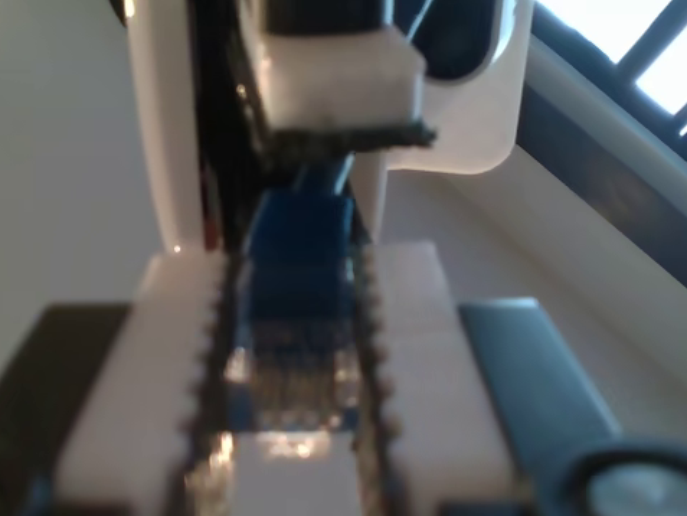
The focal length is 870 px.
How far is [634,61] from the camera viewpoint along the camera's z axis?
2173 mm

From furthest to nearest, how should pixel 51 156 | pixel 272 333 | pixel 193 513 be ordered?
pixel 51 156 → pixel 272 333 → pixel 193 513

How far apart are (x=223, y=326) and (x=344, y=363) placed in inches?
0.59

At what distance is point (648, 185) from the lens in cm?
203.0

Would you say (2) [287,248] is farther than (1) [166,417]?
Yes

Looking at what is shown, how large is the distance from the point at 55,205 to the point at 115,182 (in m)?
0.120

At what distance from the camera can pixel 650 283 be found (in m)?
2.076

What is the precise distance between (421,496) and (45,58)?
1.688m

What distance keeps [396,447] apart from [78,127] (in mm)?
1634

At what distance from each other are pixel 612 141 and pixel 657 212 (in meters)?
0.189

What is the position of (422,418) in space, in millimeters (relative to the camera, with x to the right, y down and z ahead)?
(8, 15, 84)

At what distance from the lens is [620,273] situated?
2.090m

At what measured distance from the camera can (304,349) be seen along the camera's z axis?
106 millimetres

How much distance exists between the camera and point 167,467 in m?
0.078

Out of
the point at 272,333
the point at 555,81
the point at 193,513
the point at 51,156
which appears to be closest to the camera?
the point at 193,513

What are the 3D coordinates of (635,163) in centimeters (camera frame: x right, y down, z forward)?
(66.4, -21.4, 204.3)

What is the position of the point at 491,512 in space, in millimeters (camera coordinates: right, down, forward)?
(12, 21, 74)

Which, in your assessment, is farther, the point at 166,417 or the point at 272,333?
the point at 272,333

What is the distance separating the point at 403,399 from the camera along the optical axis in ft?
0.285

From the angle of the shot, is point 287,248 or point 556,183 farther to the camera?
point 556,183

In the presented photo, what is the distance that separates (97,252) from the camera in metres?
1.587

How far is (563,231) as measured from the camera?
209.9 centimetres

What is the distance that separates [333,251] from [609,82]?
219.9 centimetres
